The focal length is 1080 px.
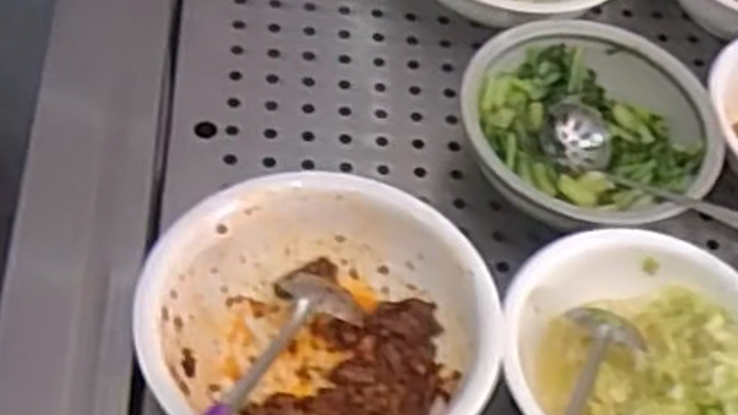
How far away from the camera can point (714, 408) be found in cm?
76.4

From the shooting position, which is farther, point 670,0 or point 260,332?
point 670,0

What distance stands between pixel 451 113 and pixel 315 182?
0.22 meters

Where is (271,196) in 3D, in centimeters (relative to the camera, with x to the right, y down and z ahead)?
(-7.2, -0.7, 82.0)

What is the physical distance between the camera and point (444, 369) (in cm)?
79.1

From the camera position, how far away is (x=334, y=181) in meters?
0.83

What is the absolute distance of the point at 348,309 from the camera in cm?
78.0

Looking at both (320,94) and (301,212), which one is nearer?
(301,212)

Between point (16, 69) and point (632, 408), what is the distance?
0.99m

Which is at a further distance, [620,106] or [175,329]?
[620,106]

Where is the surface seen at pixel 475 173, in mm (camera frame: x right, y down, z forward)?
(94, -29, 952)

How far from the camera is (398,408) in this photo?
773mm

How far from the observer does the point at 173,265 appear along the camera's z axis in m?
0.78

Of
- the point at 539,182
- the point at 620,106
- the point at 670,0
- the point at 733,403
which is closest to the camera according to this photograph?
the point at 733,403

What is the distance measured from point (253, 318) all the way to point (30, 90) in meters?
0.78

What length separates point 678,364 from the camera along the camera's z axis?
803 mm

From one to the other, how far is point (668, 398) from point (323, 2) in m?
0.52

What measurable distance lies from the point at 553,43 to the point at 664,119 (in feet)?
0.40

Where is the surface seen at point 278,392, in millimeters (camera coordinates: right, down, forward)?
(-65, 134, 785)

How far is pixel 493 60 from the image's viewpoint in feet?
3.11

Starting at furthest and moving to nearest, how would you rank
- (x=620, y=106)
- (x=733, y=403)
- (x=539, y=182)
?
(x=620, y=106), (x=539, y=182), (x=733, y=403)

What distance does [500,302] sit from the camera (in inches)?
30.48

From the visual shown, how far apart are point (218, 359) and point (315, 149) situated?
23.8 centimetres
